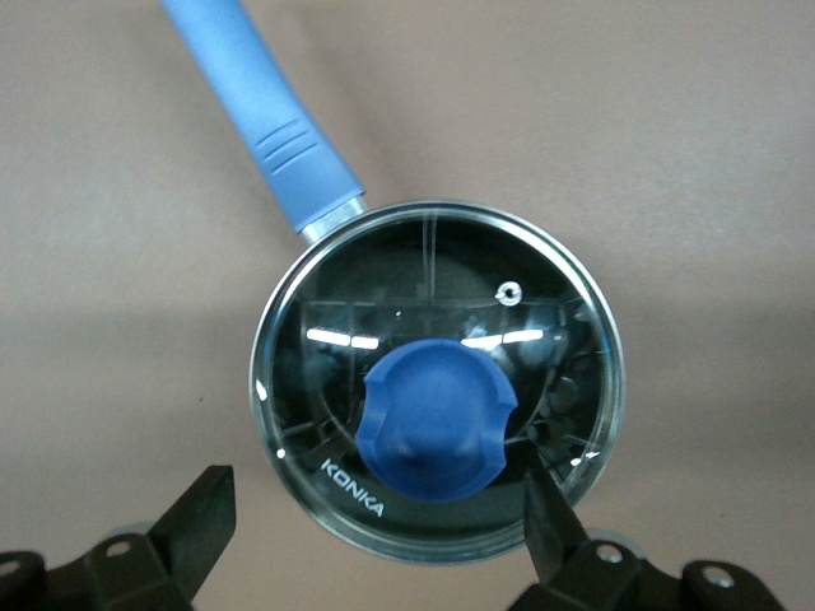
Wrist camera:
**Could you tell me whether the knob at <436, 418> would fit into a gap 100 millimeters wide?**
yes

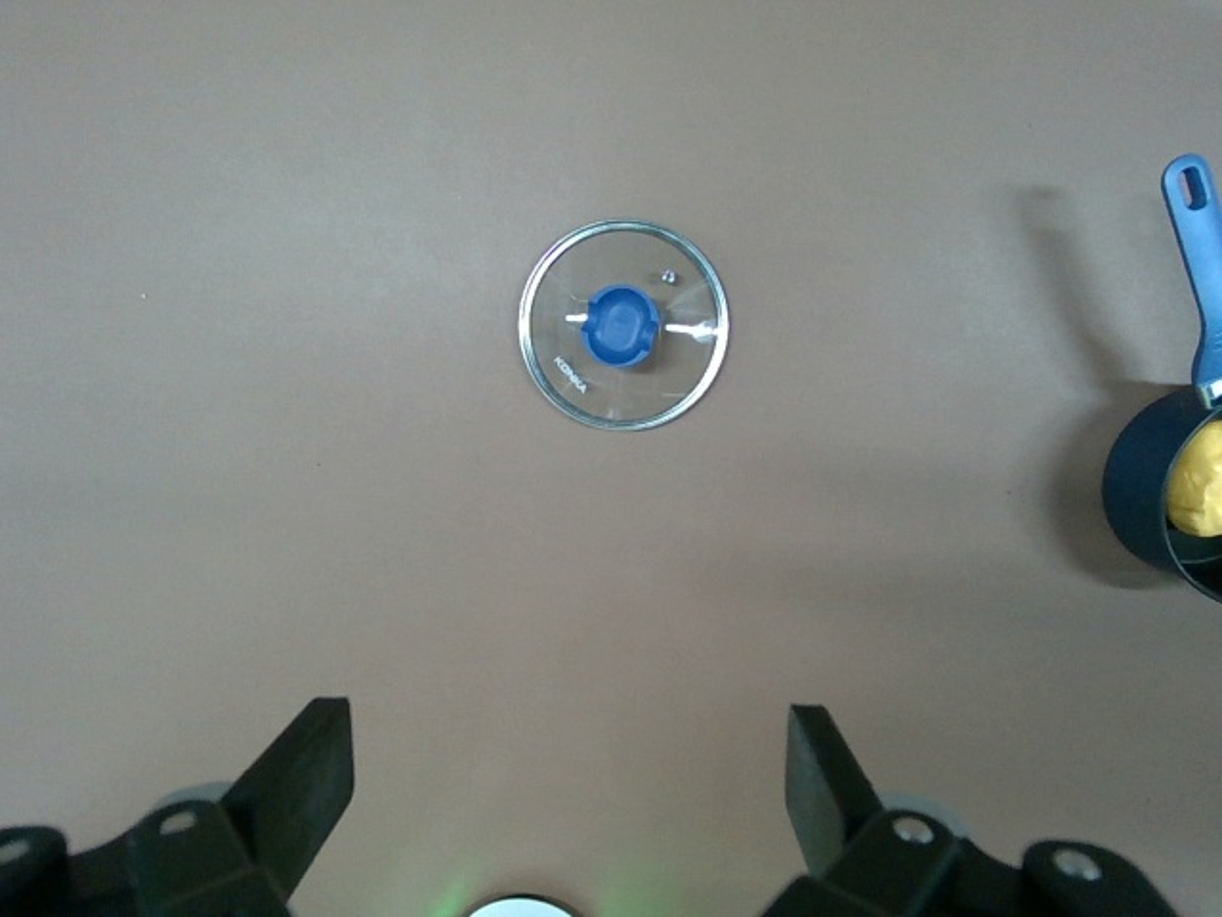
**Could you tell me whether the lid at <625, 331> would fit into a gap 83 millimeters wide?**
no

